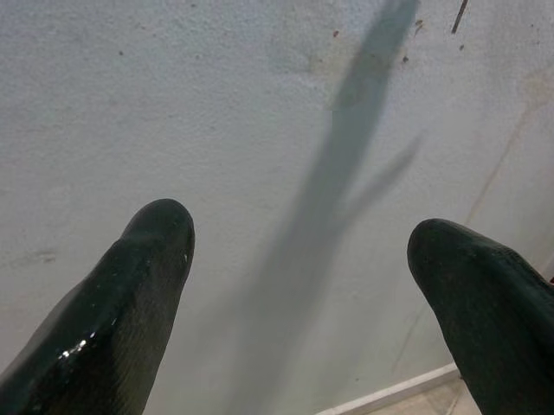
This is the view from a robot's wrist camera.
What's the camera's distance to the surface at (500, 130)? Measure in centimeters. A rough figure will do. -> The z-distance from the camera to the surface at (500, 130) is 36cm.
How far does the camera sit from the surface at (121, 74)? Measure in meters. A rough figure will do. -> The estimated depth of the surface at (121, 74) from the camera is 0.21m.
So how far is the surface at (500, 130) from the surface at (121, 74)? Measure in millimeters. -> The distance separating the surface at (500, 130) and the surface at (121, 74) is roughly 360mm.
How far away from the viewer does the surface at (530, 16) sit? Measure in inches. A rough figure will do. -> From where the picture was taken, the surface at (530, 16) is about 11in away.
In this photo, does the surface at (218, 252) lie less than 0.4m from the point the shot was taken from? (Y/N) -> Y
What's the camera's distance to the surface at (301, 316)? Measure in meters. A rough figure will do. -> Along the camera's viewing axis, the surface at (301, 316) is 0.47m out.
